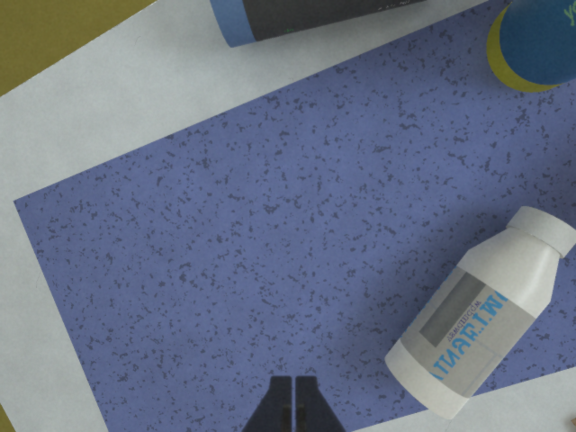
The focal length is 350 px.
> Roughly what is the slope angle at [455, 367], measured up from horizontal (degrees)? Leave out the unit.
8
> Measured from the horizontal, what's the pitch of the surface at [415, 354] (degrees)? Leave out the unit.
55
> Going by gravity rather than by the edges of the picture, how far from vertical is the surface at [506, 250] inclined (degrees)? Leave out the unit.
36
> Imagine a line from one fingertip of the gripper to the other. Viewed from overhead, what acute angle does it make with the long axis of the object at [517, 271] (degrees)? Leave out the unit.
55
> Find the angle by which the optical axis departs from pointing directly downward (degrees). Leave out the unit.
7
